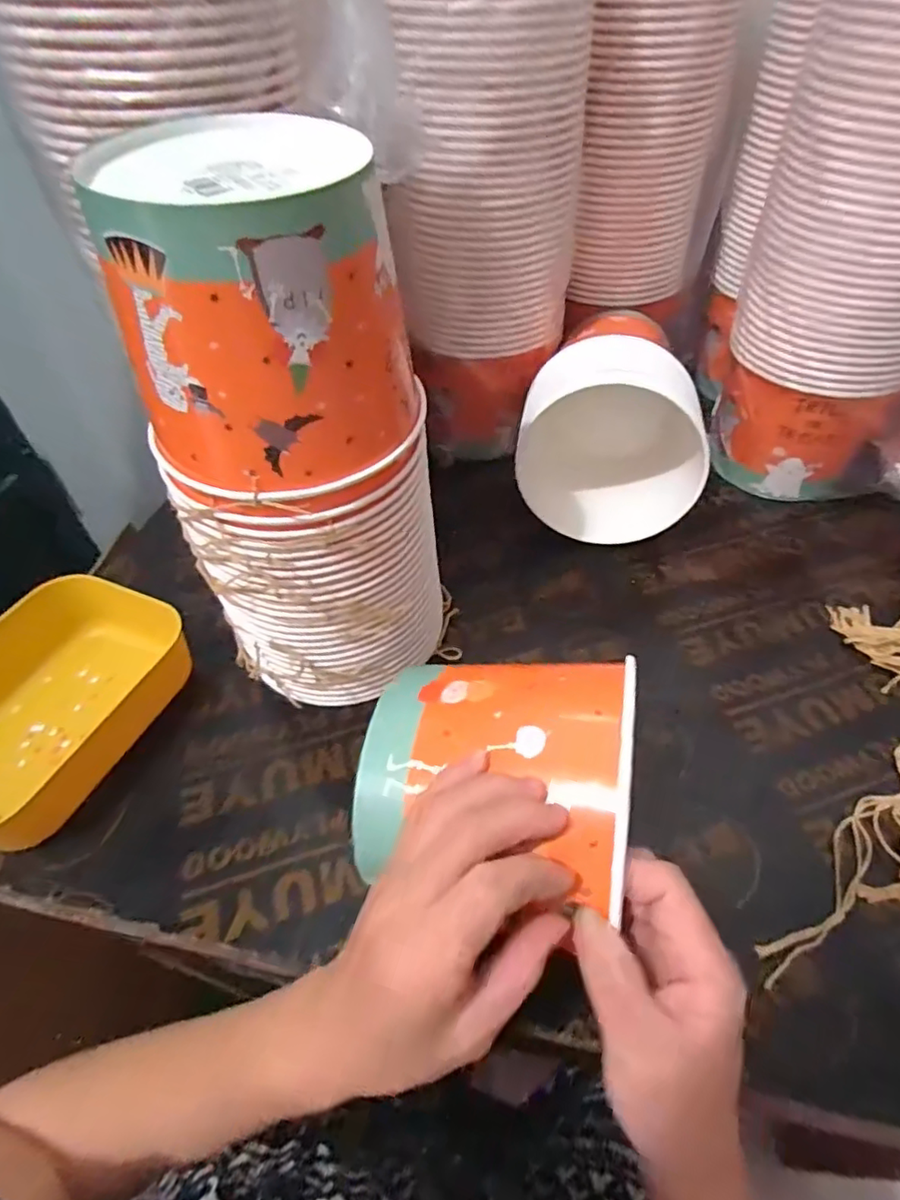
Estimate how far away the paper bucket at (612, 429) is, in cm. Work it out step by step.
Opposite edges: (612, 313), (612, 545)
Actual size ≈ 22.5 cm
Size in the image = 545 - 313 = 232 px
Focal length ≈ 610 px
Depth = focal length · actual size / size in the image = 610 · 22.5 / 232 = 59.2 cm
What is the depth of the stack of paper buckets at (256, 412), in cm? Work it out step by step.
Opposite edges: (211, 114), (357, 703)
Actual size ≈ 38.6 cm
Size in the image = √((357 - 211)² + (703 - 114)²) = 607 px
Depth = focal length · actual size / size in the image = 610 · 38.6 / 607 = 38.8 cm
